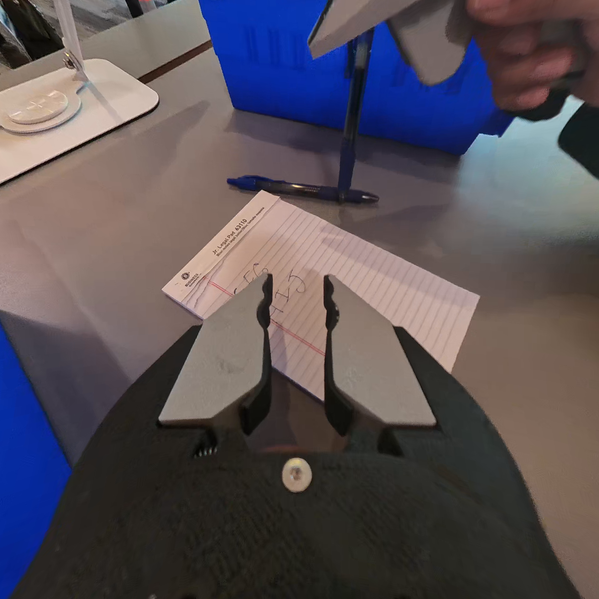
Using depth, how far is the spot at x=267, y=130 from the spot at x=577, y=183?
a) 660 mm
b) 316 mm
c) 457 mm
b
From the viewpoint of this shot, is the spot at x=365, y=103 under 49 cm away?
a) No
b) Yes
b
